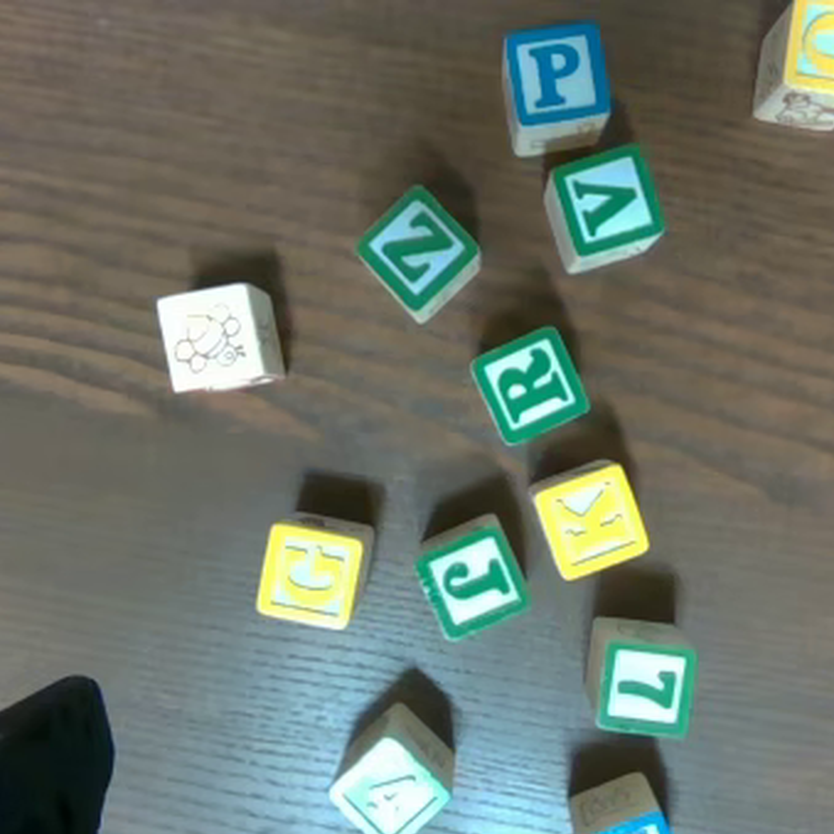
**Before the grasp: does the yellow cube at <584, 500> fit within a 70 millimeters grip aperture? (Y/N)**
Y.

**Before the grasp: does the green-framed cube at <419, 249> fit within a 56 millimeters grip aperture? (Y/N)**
Y.

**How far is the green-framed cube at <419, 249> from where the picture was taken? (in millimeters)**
Around 252 millimeters.

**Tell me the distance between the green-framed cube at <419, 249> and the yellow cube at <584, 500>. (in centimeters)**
I get 9.5 centimeters.

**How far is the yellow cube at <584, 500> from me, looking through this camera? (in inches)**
Close to 10.1 inches.

